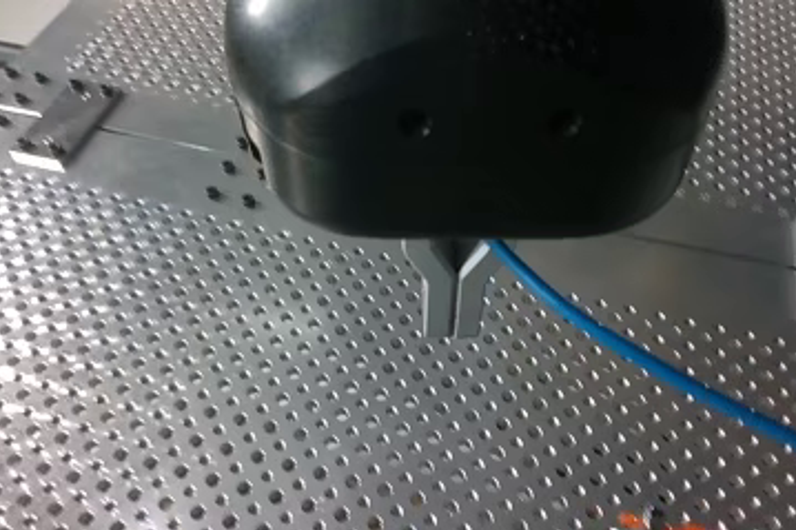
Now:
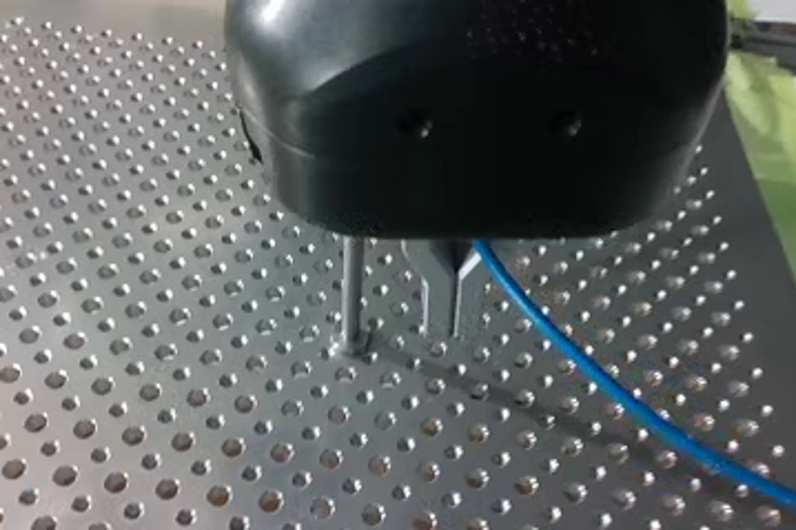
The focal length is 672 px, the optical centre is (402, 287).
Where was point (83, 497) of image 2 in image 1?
out of view
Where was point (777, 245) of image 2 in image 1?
out of view
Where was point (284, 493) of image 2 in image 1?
out of view
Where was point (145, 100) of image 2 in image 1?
[394, 333]
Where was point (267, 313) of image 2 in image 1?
out of view
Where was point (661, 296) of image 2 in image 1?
out of view
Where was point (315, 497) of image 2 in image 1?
out of view
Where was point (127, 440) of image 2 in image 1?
out of view
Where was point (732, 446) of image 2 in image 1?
out of view
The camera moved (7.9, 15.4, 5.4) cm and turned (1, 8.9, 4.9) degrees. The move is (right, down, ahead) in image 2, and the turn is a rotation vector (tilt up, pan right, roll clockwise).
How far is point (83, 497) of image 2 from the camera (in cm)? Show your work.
Same point in image 1: out of view, so can't triangulate
Depth by eye ≈ 26.0 cm
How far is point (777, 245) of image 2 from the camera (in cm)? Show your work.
Same point in image 1: out of view, so can't triangulate
Depth by eye ≈ 37.3 cm
